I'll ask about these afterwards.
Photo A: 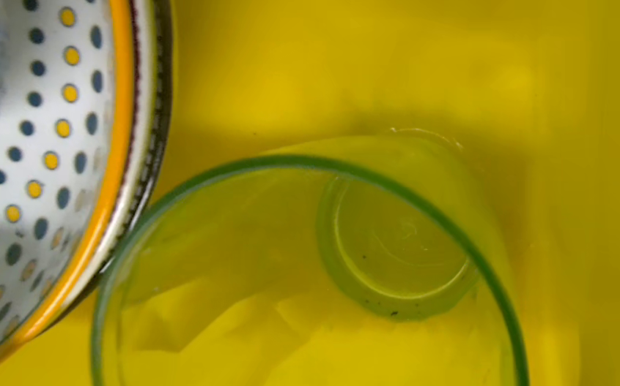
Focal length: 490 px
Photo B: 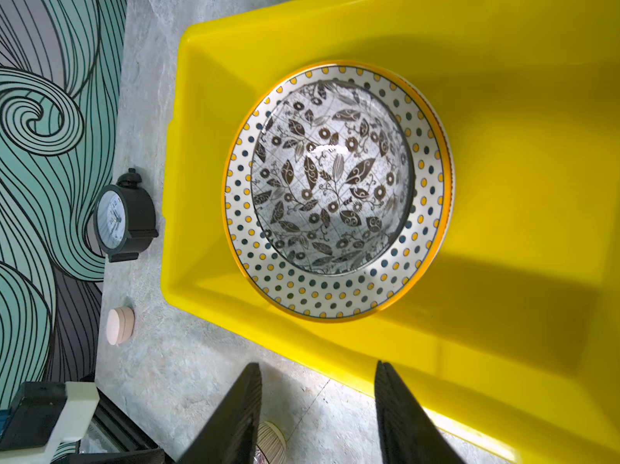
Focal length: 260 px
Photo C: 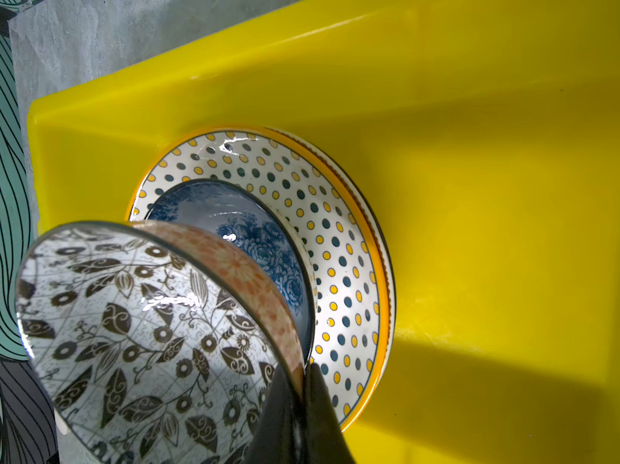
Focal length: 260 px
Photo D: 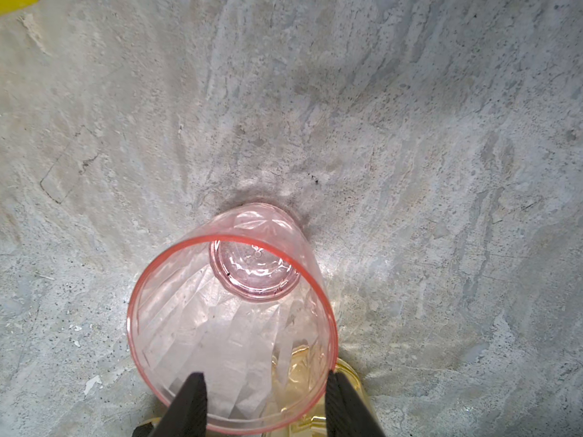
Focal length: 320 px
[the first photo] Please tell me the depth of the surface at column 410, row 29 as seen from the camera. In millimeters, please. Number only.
165
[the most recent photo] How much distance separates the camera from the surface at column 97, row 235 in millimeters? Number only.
213
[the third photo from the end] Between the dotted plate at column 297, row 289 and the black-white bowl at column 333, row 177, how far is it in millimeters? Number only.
106
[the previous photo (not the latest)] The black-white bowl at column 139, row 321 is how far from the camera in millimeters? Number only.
129
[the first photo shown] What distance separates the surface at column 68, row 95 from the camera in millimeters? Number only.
181
